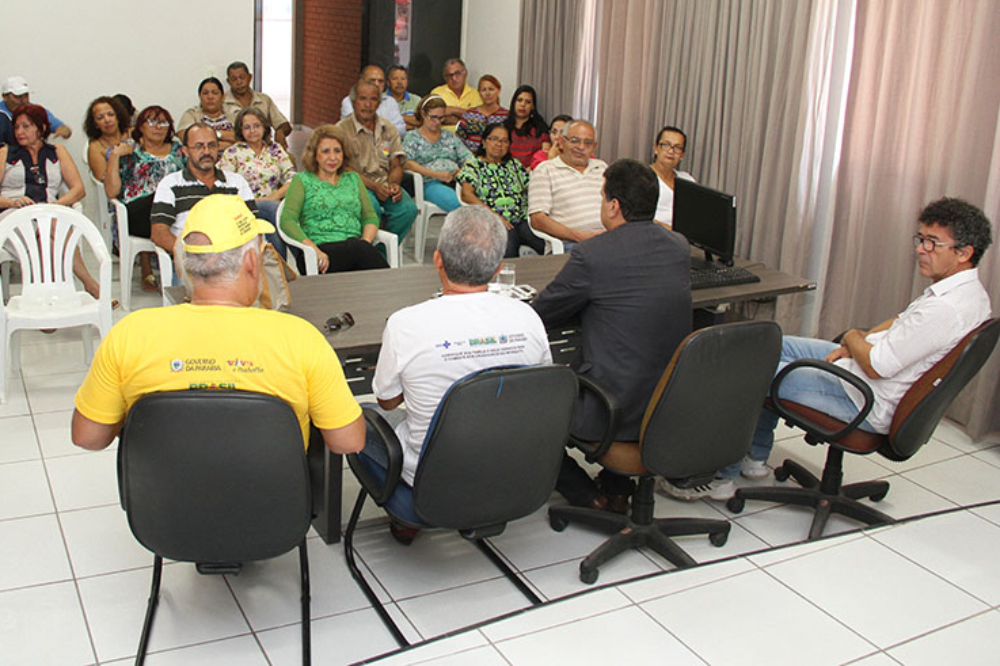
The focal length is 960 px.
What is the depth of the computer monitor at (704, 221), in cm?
419.5
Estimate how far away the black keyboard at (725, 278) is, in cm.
404.3
